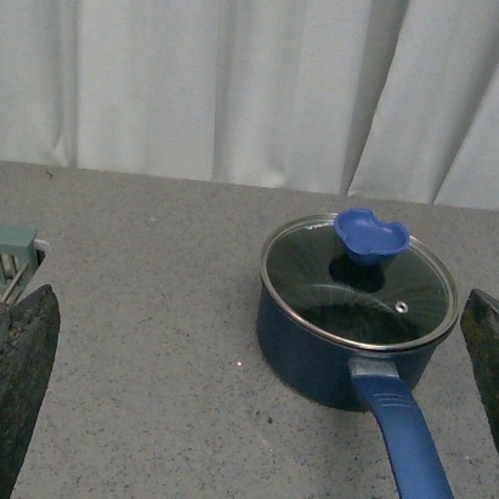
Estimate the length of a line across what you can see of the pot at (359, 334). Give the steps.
Real size ≈ 13.9 cm
Edge pixels: (261, 349), (430, 356)
Apparent size = √((430 − 261)² + (356 − 349)²) = 169 px
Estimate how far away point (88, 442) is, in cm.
36.9
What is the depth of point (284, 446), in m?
0.376
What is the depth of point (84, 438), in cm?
37.1
